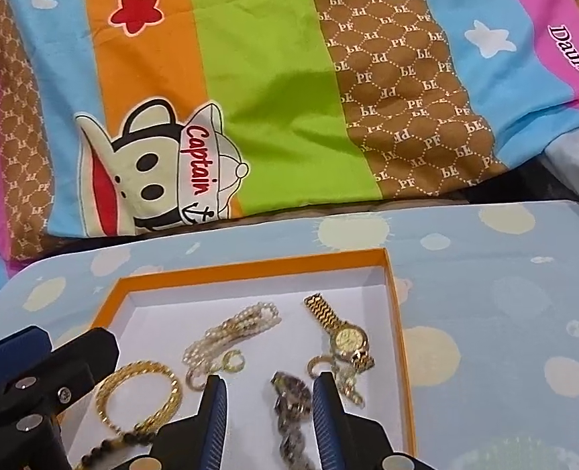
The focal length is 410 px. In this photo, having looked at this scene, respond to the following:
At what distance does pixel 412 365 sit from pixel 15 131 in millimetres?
613

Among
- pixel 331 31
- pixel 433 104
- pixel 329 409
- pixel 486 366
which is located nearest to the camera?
pixel 329 409

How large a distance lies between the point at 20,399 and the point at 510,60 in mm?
541

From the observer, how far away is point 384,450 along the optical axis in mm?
82

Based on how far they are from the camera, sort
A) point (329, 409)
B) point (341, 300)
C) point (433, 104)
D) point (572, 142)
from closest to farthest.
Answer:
point (329, 409) < point (341, 300) < point (572, 142) < point (433, 104)

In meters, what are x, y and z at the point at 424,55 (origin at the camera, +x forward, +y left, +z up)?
(0.430, -0.154, 0.209)

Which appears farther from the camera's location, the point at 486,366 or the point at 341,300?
the point at 341,300

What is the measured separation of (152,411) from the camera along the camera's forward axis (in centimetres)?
22.9

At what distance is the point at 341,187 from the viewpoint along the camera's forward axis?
44.2 centimetres

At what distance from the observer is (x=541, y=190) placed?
39.7 centimetres

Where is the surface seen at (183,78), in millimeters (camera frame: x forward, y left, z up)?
(460, 122, 188)

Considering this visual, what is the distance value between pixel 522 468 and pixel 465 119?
0.339m

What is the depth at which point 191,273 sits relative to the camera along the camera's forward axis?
301 mm

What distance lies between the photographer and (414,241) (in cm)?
32.5

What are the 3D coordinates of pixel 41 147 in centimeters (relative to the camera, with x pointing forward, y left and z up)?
(50.6, 34.5, 13.5)

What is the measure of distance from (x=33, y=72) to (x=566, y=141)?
650 millimetres

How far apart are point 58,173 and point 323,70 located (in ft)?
1.185

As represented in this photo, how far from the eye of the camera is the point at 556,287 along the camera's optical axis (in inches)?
9.74

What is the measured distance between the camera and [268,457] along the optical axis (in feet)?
0.631

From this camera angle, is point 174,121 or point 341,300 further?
point 174,121

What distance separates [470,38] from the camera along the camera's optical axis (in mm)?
432

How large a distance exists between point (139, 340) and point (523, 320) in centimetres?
26.8

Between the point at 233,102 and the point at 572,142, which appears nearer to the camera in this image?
the point at 572,142
